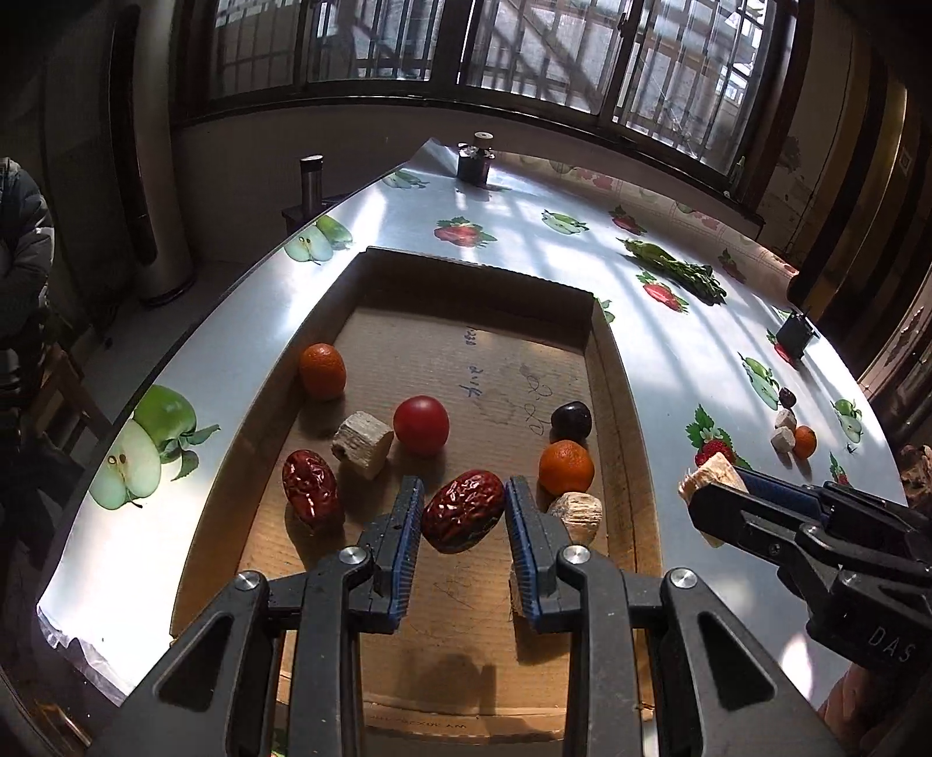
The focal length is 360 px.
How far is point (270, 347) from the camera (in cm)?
22.9
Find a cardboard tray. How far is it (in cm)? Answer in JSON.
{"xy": [502, 345], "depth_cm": 27.0}
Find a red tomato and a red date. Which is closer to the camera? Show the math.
Red tomato: at (422, 421), depth ≈ 18.2 cm
Red date: at (467, 508), depth ≈ 10.8 cm
Comparison: 10.8 < 18.2
Closer to the camera: red date
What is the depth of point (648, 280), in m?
0.417
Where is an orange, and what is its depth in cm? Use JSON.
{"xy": [568, 469], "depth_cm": 17.7}
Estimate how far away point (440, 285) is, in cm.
28.7
